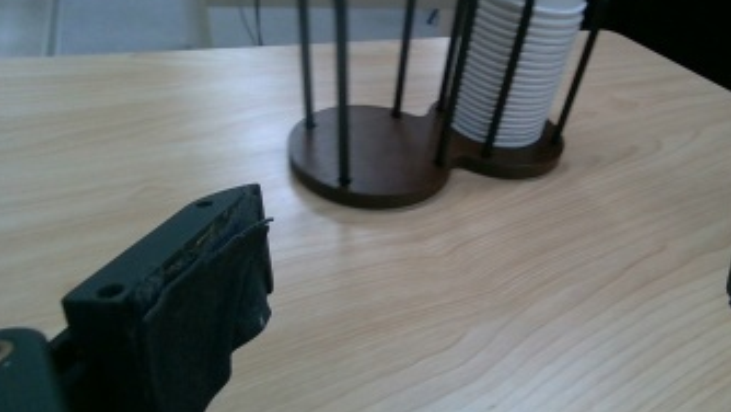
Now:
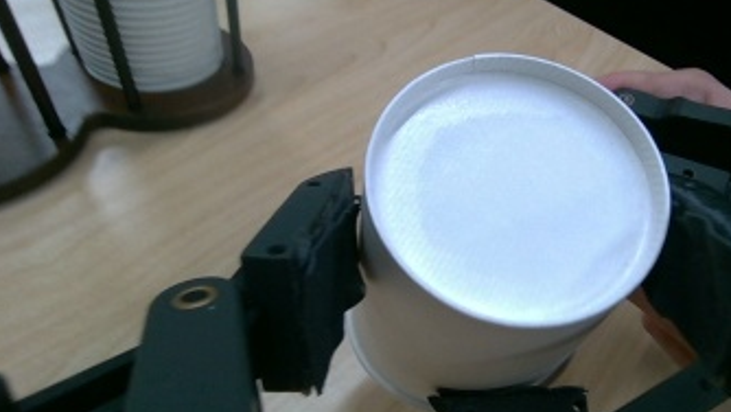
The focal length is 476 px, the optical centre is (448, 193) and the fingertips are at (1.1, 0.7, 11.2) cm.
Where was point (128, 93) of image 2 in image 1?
[487, 145]
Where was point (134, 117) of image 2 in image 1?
[485, 162]
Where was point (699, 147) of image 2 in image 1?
out of view
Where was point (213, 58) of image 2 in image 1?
[541, 129]
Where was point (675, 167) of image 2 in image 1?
out of view
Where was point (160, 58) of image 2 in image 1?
[516, 121]
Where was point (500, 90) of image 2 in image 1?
out of view
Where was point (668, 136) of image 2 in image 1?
out of view
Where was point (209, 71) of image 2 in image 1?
[535, 138]
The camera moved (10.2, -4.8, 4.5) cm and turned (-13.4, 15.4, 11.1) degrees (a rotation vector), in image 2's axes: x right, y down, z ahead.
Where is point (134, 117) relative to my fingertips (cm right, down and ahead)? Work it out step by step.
In image 1: (485, 162)
Lens distortion: small
Corrected for the turn = (485, 162) rotated by (13.4, -15.4, -11.1) degrees = (336, 51)
Disparity in x = 336 - 134 = 202 px
Pixels from centre = 336 - 448 = -112 px
Depth = (focal length × move right - pixels from centre × move ahead) / disparity = (476 × 10.2 - (-112) × 4.5) / 202 = (4855.2 - (-504)) / 202 = 5359.2 / 202 = 26.5 cm
Right of the camera ≈ -17.7 cm
Down from the camera ≈ -4.3 cm
Offset = (right, down, depth) - fingertips = (-17.7, -4.3, 26.5) - (1.1, 0.7, 11.2) = (-18.8, -5.0, 15.3) cm
Between the fingers? no
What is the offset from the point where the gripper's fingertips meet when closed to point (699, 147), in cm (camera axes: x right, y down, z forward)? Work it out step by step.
In image 1: out of view, so can't triangulate
Depth ≈ 15.0 cm
Right of the camera = (x - centre x) × depth / focal length = (699 - 448) × 15.0 / 476 = 7.9 cm
Down from the camera = (y - centre y) × depth / focal length = (147 - 193) × 15.0 / 476 = -1.4 cm
Offset = (right, down, depth) - fingertips = (7.9, -1.4, 15.0) - (1.1, 0.7, 11.2) = (6.8, -2.1, 3.8) cm
Between the fingers? no
